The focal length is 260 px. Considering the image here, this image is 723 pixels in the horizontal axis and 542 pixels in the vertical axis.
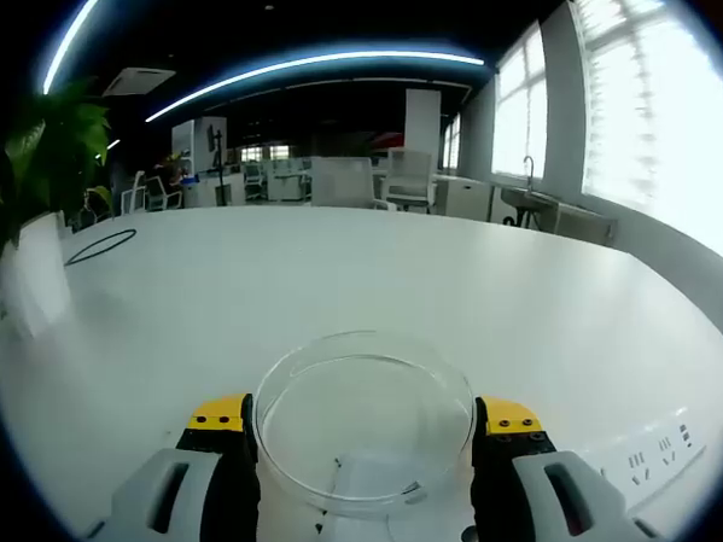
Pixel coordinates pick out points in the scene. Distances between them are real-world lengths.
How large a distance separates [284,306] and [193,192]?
4.086 m

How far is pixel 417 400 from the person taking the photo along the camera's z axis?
0.409 ft

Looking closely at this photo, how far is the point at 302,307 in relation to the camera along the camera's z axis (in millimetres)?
211

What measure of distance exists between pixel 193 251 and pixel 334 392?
0.337 m

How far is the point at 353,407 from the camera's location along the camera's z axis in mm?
121

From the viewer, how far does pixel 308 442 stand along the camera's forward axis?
100 millimetres

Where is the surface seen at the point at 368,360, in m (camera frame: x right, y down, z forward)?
(0.004, 0.057, 0.155)

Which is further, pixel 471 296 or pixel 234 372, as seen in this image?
pixel 471 296

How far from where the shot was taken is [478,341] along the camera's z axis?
0.553ft

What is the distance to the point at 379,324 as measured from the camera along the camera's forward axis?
190mm

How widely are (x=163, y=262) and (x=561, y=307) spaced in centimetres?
51.7

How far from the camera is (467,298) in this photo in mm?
224

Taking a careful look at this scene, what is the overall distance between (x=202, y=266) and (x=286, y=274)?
13.0 centimetres

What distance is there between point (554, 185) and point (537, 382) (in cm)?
213.1

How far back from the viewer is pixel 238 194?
12.570 feet

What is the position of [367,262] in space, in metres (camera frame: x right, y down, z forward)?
(0.007, -0.010, 0.299)

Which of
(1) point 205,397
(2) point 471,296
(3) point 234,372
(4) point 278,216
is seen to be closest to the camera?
(1) point 205,397

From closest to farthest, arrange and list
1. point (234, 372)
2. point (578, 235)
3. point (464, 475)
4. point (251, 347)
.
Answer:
1. point (464, 475)
2. point (234, 372)
3. point (251, 347)
4. point (578, 235)

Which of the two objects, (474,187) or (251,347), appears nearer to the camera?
(251,347)

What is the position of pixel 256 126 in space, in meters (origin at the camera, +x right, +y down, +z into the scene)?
(-2.081, -2.852, 4.133)

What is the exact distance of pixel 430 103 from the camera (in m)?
4.045

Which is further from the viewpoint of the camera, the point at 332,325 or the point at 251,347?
the point at 332,325

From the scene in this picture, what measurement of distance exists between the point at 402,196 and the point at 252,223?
2030 mm
